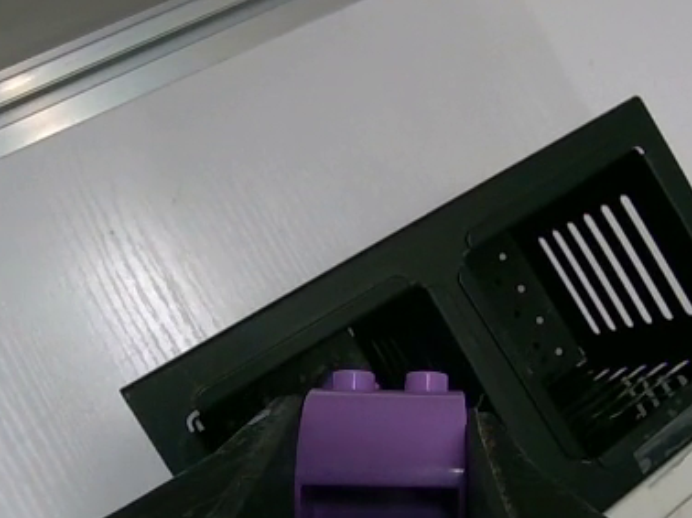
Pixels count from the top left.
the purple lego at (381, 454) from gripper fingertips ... 16 mm
